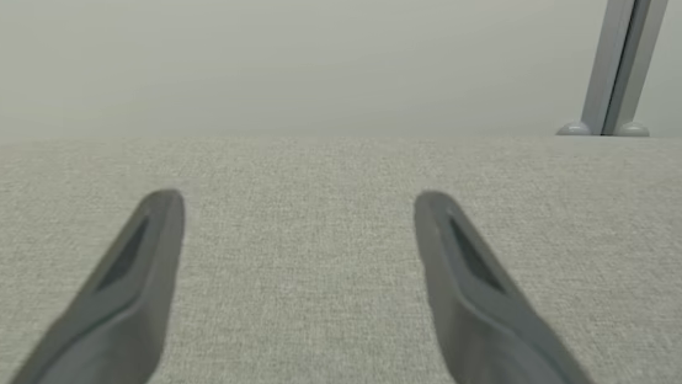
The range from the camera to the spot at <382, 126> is 74.1 centimeters.
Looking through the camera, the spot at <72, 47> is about 69.8 centimeters away.
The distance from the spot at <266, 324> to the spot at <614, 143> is 29.0 centimeters.
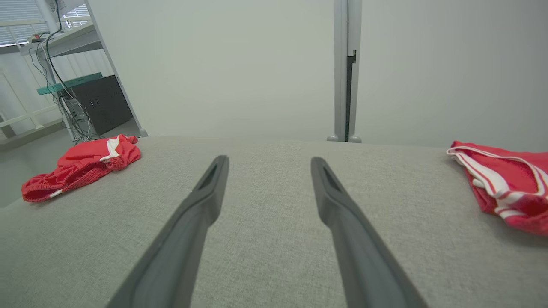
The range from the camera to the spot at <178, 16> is 69.6 centimeters.
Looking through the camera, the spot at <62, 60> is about 207.6 centimeters away.
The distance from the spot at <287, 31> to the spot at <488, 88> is 53.1 centimeters.
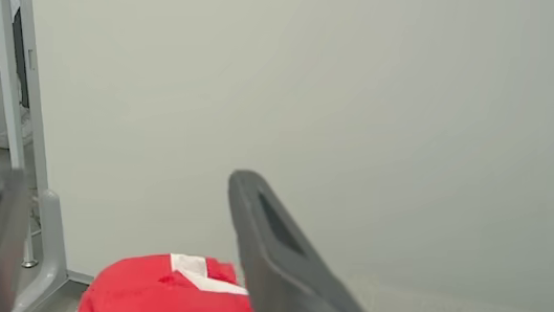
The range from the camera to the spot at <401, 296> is 47.6 centimeters.
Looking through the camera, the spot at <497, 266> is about 74.9 centimeters away.
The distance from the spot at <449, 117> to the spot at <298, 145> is 19.0 centimeters.
